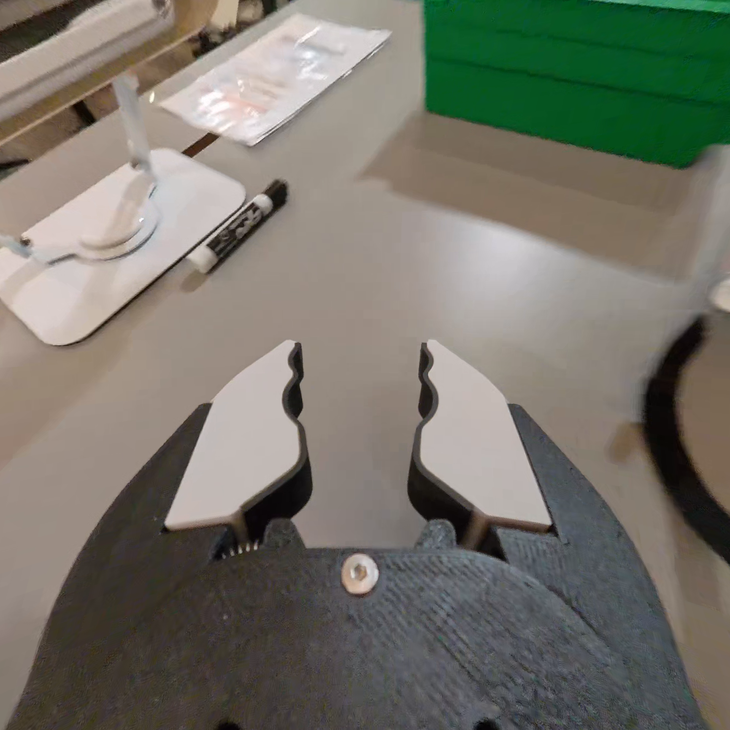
how much further is the plastic-wrapped sheet seen at (276, 75) than the green box seen at (573, 79) from the cam
(in meters) 0.148 m.
Point (102, 716) is how far from the camera? (in meters) 0.037 m.
How far away from the viewer does point (68, 173) sit? (in meters) 0.355 m.
